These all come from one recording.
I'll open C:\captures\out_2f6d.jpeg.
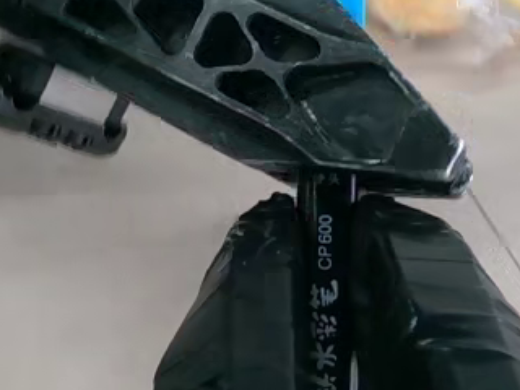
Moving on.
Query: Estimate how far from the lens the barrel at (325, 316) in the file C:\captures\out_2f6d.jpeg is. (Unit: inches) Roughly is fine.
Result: 3
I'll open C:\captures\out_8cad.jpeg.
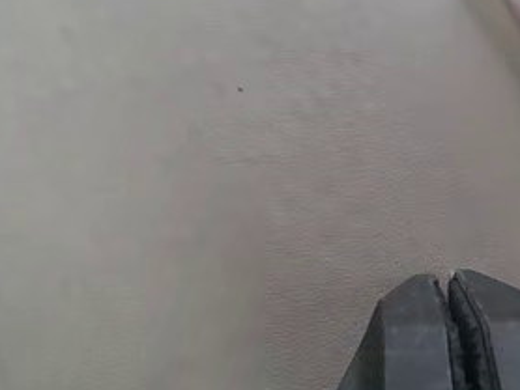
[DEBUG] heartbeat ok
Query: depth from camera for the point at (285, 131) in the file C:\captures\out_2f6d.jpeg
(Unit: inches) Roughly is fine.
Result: 3
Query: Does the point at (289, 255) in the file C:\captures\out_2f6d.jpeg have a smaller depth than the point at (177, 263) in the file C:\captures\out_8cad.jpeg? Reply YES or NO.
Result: YES
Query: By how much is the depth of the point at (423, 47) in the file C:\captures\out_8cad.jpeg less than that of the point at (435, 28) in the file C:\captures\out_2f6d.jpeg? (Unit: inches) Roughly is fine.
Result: 8
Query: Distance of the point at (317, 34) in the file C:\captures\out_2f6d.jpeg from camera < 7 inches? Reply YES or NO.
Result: YES
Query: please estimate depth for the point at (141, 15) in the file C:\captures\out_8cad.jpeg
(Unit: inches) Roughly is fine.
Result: 5
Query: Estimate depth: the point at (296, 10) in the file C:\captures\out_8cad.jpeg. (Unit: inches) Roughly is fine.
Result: 5
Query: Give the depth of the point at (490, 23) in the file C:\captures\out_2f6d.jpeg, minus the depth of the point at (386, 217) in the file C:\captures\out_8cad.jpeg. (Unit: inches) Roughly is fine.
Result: 9
